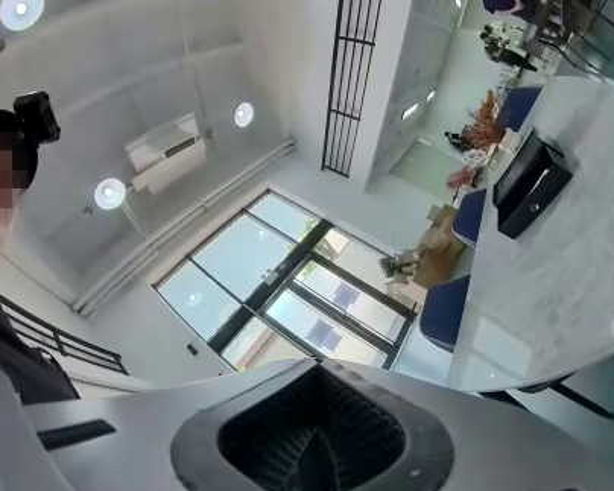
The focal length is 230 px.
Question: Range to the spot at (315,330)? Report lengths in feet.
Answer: 12

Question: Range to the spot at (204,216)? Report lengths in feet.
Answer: 15

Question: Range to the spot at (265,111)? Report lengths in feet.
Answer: 16

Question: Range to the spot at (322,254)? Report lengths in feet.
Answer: 15

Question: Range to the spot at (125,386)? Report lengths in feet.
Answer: 7

